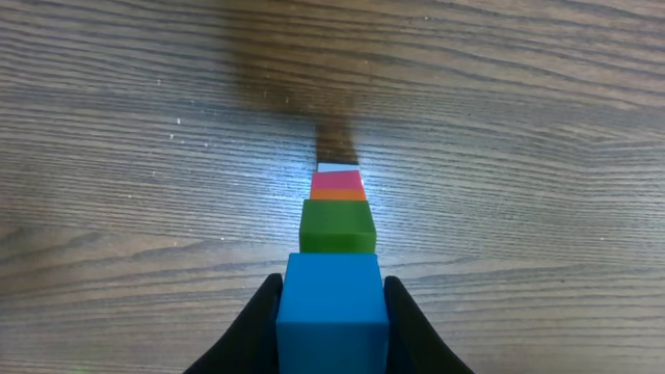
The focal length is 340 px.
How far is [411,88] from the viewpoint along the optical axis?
19.7cm

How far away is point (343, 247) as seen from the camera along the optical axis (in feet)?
0.38

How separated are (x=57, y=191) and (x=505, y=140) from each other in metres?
0.28

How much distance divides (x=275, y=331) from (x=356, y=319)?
0.77 inches

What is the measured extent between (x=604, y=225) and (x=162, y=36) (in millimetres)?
304

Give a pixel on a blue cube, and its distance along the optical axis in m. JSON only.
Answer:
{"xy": [333, 324], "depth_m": 0.079}

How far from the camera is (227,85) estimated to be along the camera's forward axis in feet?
0.64

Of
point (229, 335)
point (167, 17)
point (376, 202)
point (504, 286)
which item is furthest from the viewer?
point (504, 286)

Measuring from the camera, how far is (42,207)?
0.22 meters

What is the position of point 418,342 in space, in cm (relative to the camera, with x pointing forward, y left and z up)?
(6.8, -1.8, -3.0)

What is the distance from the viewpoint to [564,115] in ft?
0.67

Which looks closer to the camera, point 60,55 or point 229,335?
point 229,335

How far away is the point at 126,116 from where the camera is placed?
20.0cm

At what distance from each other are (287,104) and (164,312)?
180mm

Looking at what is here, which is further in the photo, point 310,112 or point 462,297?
point 462,297

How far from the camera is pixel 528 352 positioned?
10.79 inches

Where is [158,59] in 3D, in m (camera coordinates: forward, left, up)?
(0.190, 0.097, 0.074)

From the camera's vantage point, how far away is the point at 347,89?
19.7cm
